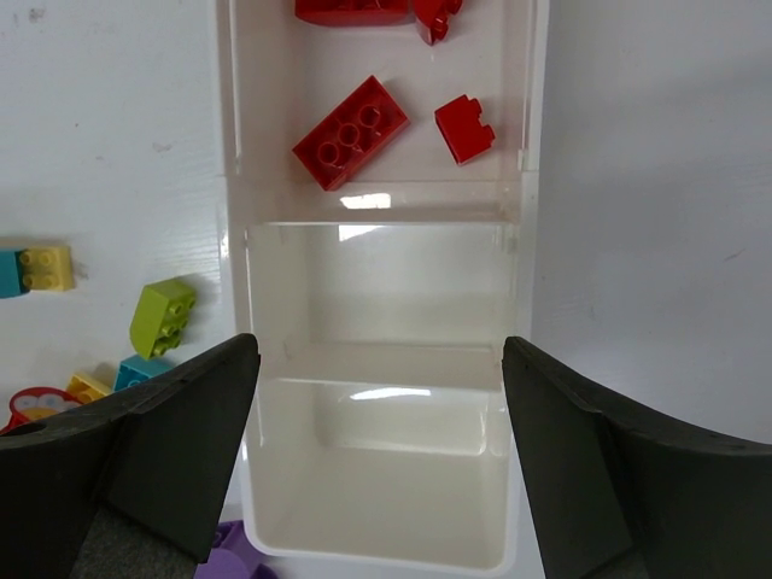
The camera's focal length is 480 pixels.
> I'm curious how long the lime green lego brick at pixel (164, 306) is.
2.2 inches
